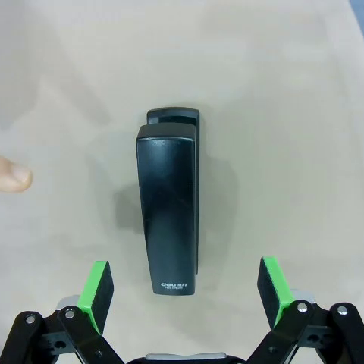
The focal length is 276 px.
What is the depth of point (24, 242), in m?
0.207
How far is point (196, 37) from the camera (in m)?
0.153
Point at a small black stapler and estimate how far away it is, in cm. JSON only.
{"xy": [169, 208], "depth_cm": 13.7}
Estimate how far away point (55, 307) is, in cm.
23.0
